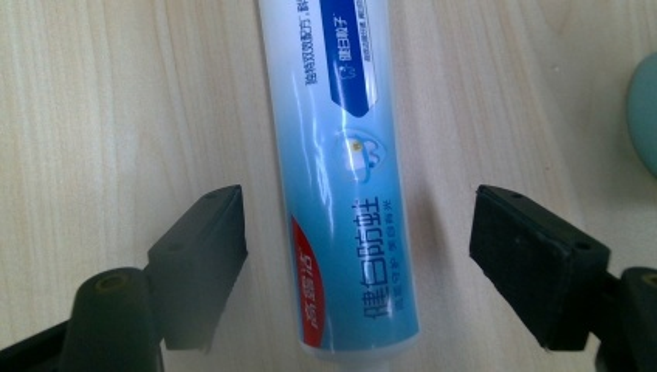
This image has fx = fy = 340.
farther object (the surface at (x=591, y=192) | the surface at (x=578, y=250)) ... surface at (x=591, y=192)
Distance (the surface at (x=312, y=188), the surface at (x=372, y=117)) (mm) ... 27
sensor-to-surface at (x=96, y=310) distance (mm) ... 55
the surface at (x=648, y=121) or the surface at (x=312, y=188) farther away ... surface at (x=648, y=121)
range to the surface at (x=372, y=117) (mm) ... 98
